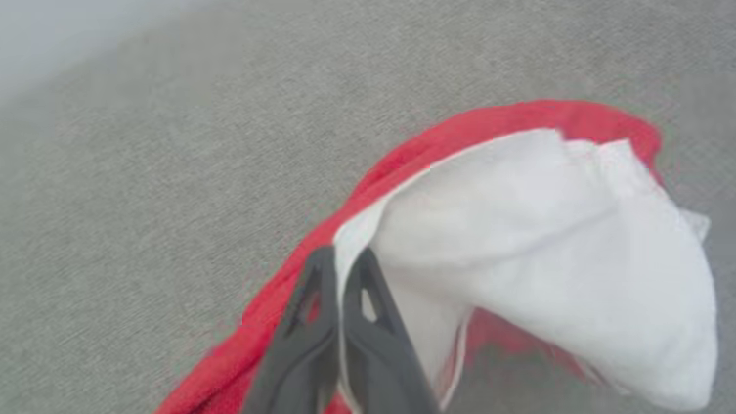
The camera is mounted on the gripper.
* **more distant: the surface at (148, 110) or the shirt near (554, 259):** surface at (148, 110)
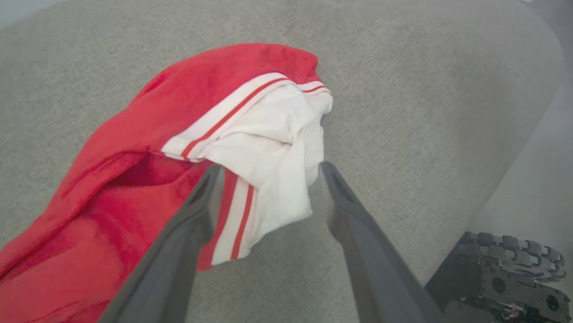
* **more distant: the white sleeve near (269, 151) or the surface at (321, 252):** surface at (321, 252)
